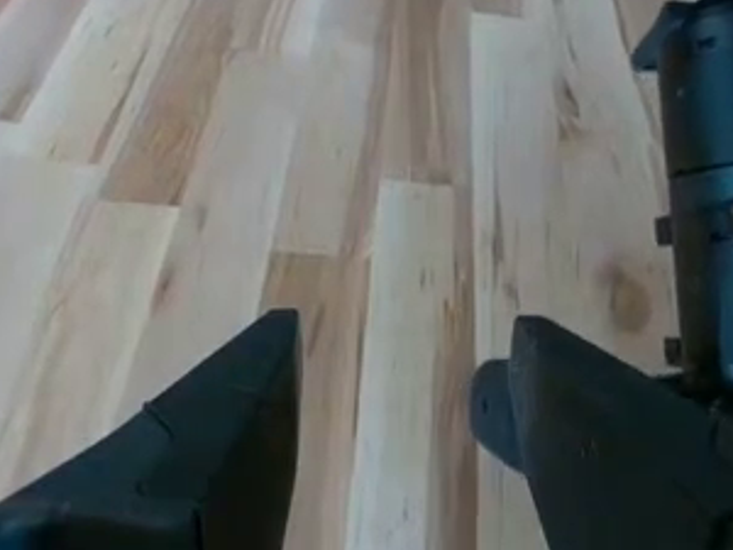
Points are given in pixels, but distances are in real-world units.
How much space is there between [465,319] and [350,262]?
5.4 cm

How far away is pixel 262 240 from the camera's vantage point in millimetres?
344

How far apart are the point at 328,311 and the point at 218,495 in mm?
262

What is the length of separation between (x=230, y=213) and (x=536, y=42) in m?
0.21

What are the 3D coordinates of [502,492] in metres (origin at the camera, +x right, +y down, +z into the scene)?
(0.047, 0.075, 0.280)

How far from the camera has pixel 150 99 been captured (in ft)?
1.30

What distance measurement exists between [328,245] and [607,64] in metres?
0.20

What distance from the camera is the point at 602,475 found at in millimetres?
80

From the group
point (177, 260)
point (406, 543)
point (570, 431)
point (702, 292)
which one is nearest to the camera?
point (570, 431)

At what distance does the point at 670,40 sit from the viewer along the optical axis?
22.0 cm

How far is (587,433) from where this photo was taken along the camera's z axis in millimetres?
83

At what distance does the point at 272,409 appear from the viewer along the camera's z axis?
0.08m

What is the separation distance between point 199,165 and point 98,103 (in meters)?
0.07

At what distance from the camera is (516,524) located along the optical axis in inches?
10.50

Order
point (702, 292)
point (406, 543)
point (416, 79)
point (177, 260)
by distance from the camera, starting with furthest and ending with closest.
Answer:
point (416, 79), point (177, 260), point (406, 543), point (702, 292)

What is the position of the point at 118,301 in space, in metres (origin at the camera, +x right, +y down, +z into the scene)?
(-0.101, 0.011, 0.321)

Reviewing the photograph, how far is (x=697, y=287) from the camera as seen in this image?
212mm

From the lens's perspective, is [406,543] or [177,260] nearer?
[406,543]

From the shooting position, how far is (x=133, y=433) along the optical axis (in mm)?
71

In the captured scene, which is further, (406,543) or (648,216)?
(648,216)

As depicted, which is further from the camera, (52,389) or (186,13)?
(186,13)

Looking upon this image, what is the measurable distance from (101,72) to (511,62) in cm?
22.0

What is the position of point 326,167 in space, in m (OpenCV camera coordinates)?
(-0.019, -0.051, 0.373)
